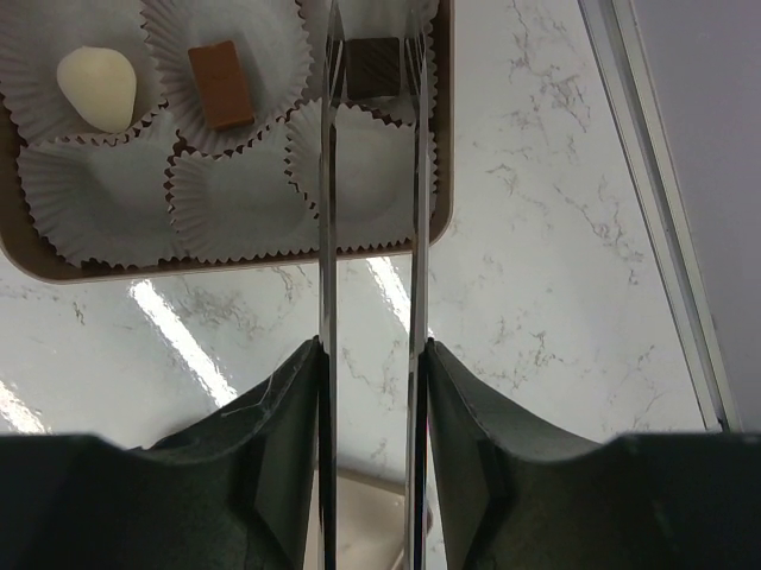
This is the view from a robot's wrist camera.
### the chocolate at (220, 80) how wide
2.1 cm

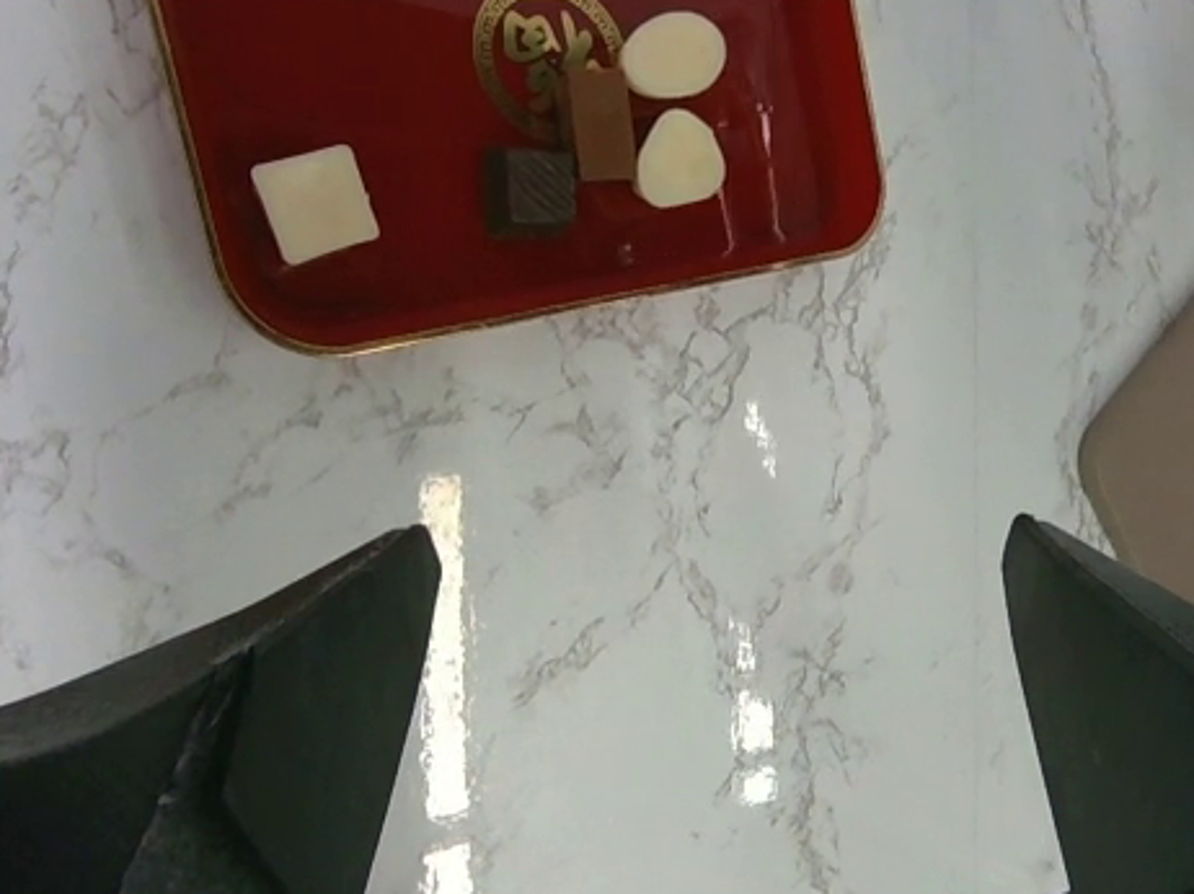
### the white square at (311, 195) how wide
2.6 cm

